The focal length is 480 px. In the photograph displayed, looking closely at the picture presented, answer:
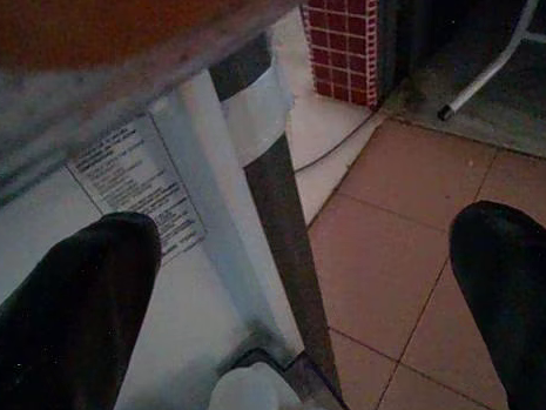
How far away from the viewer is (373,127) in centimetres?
101.8

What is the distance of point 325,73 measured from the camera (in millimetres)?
1059

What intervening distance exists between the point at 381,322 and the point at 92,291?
2.535ft

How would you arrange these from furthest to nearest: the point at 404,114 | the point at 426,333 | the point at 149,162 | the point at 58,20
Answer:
the point at 404,114 → the point at 426,333 → the point at 149,162 → the point at 58,20

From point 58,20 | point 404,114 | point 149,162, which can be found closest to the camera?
point 58,20

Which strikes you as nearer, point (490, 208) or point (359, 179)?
point (490, 208)

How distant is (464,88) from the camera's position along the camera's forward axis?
3.412 ft

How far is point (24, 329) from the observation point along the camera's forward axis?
0.063 meters

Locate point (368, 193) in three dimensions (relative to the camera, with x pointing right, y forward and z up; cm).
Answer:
(18.3, 92.5, 2.2)

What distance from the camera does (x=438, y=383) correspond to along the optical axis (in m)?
0.731

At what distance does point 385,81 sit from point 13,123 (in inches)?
40.57

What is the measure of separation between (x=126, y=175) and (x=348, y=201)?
0.790 metres

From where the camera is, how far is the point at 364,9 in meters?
0.888

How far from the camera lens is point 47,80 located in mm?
74

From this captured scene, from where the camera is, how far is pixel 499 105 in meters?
0.996

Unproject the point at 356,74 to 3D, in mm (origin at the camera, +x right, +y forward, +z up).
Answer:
(177, 1014, 276)

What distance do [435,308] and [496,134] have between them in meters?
0.393

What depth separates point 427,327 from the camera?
77.8 centimetres

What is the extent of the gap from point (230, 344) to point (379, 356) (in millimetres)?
591

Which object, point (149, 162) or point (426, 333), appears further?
point (426, 333)

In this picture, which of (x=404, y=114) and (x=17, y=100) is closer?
(x=17, y=100)

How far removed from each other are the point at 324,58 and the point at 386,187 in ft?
1.053

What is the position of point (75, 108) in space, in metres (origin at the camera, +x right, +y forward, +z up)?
(-0.032, 0.078, 0.016)
